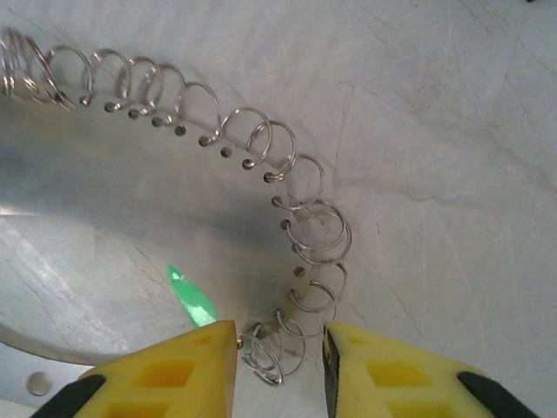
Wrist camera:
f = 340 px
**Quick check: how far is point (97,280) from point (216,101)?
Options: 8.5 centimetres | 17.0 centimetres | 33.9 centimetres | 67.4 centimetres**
8.5 centimetres

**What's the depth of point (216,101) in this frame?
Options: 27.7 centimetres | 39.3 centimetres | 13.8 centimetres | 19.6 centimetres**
13.8 centimetres

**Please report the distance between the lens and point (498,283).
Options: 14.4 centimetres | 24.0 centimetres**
14.4 centimetres

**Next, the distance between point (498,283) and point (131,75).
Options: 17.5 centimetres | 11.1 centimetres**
17.5 centimetres

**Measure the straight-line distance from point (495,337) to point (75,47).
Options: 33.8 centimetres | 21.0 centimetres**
21.0 centimetres

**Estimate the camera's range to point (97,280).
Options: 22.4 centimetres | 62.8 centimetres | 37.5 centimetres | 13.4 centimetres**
13.4 centimetres

